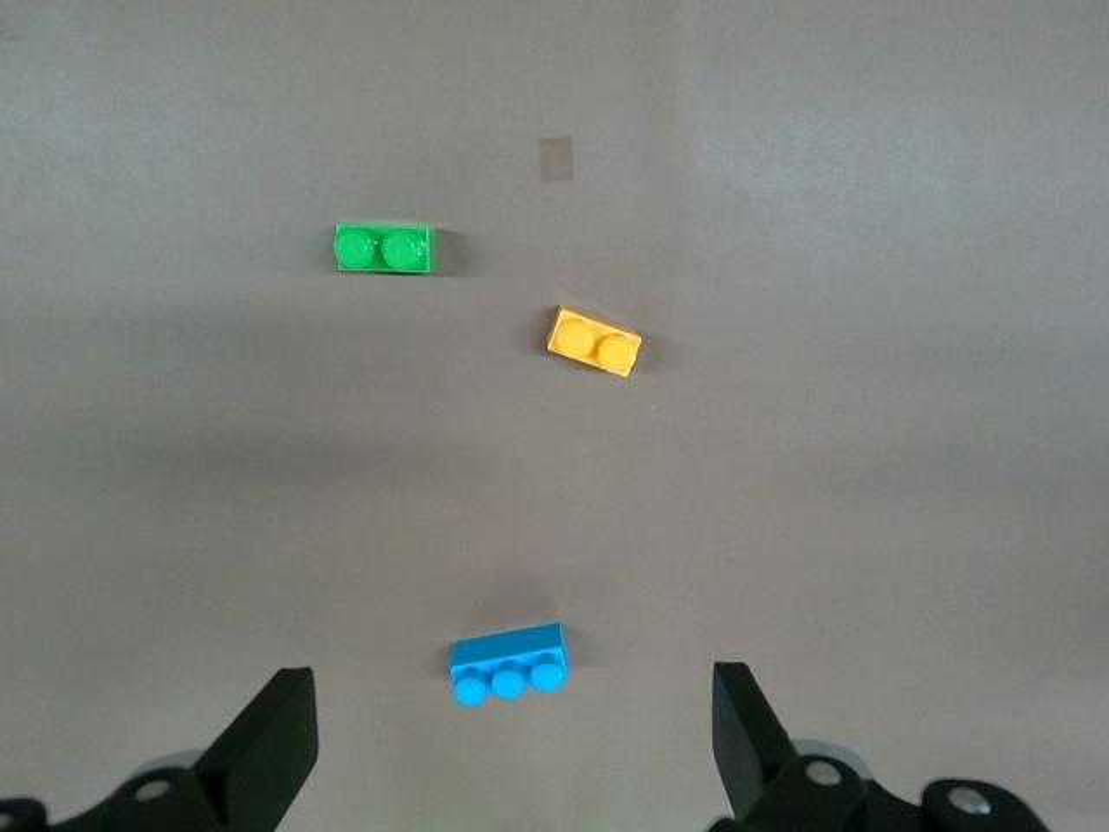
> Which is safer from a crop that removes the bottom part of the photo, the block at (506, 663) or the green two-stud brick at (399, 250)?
the green two-stud brick
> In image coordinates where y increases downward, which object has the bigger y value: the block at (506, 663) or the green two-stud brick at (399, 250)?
the block
